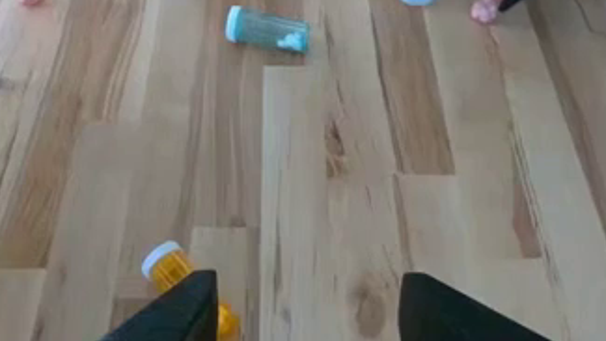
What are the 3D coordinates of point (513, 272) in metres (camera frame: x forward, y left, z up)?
(0.371, -0.127, -0.062)

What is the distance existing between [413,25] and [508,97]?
9.8 centimetres

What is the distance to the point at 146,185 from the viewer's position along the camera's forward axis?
0.395 m

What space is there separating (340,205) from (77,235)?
168 mm

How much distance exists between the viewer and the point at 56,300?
0.344 m

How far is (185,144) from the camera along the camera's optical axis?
417 mm

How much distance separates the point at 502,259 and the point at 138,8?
0.341 m

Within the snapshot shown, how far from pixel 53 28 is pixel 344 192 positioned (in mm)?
273

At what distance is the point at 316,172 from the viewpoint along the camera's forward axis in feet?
1.338

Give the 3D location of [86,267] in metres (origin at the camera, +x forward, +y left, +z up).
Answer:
(0.358, 0.132, -0.059)

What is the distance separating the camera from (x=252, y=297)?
0.352 m

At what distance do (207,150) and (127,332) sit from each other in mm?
342

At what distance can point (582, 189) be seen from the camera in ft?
1.344

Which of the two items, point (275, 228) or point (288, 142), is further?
point (288, 142)

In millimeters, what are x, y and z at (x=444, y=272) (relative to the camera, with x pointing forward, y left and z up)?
(368, -85, -62)

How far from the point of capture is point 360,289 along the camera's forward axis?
360mm

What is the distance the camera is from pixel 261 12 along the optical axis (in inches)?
19.63

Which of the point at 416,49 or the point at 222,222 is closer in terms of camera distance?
the point at 222,222

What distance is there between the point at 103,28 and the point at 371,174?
0.809 feet

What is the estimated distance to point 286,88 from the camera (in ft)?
1.477

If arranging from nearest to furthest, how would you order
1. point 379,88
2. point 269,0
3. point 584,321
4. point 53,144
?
point 584,321 → point 53,144 → point 379,88 → point 269,0

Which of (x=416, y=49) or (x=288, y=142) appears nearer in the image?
(x=288, y=142)

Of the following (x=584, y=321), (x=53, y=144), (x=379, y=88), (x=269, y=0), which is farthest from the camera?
(x=269, y=0)
